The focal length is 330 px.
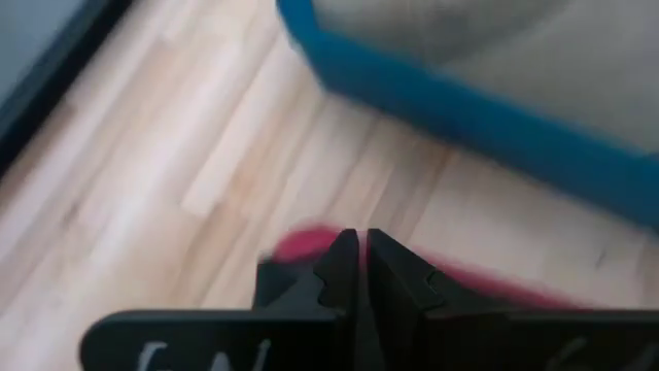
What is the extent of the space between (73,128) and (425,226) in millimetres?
264

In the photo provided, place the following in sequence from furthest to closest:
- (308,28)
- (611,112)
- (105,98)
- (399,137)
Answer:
(105,98), (399,137), (308,28), (611,112)

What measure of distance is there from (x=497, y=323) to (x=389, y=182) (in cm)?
16.7

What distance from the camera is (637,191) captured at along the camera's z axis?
147mm

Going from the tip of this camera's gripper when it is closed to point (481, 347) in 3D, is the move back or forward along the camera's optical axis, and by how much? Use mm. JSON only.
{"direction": "back", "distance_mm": 68}

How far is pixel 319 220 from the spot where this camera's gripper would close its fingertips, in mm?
96

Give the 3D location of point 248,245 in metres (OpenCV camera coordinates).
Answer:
(-0.052, 0.035, 0.206)

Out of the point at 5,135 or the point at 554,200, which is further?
the point at 5,135

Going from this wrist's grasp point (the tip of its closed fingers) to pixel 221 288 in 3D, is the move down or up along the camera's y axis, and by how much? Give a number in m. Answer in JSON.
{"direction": "down", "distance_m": 0.041}

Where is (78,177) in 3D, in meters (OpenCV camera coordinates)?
(-0.181, -0.008, 0.236)

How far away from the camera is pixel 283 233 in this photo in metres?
0.205

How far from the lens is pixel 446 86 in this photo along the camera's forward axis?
0.154 m

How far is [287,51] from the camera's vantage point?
0.241m

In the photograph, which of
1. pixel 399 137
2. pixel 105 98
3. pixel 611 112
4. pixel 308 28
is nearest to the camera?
pixel 611 112

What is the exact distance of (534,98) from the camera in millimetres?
145

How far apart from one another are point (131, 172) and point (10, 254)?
0.322 feet

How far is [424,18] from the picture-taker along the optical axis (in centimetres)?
14.8

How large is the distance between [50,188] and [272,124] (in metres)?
0.168

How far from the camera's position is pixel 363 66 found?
0.173 meters

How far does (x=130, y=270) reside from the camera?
0.212 metres

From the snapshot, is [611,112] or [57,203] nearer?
[611,112]

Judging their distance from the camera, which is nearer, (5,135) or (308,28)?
(308,28)

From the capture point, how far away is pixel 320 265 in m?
0.078

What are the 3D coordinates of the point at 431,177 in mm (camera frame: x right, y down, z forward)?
(60, -6, 201)

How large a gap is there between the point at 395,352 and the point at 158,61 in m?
0.269

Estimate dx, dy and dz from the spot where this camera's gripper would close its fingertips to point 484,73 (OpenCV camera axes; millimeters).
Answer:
(58, -70, 39)

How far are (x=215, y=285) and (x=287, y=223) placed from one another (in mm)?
58
